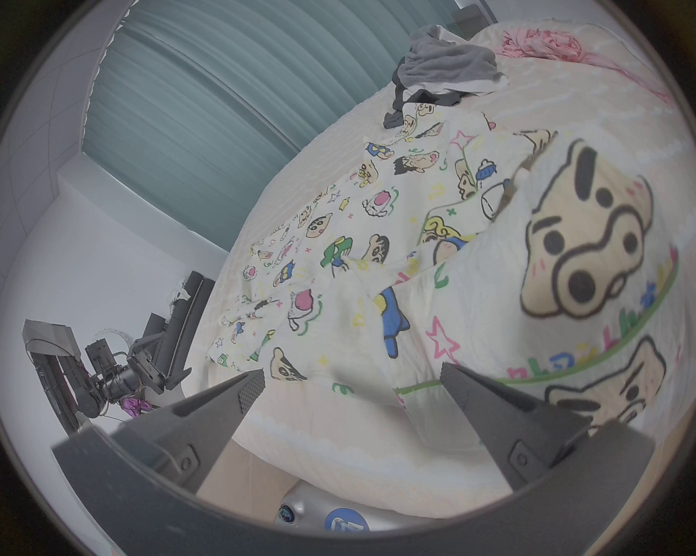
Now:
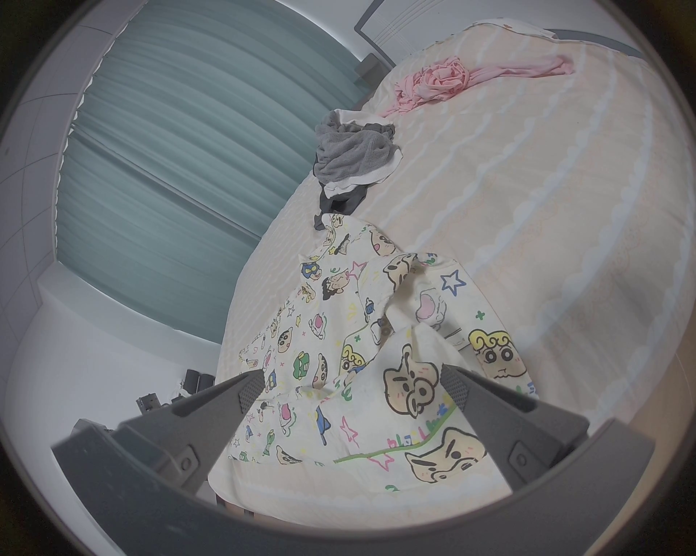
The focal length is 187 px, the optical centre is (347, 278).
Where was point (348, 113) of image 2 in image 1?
[449, 34]
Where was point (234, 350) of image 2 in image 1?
[245, 247]
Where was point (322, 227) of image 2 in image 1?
[396, 122]
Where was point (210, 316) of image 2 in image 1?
[228, 223]
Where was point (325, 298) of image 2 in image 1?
[399, 172]
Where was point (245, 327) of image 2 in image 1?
[265, 225]
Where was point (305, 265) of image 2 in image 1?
[371, 144]
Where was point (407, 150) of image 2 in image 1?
[515, 79]
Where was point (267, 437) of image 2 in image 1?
[264, 339]
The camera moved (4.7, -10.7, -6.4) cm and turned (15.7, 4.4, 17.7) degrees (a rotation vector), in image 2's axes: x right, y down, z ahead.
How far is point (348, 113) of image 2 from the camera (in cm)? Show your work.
Same point in image 1: (449, 34)
Lens distortion: too large to triangulate
Depth ≈ 45.4 cm
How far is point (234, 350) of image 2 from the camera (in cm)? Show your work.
Same point in image 1: (245, 247)
Lens distortion: too large to triangulate
Depth ≈ 65.0 cm
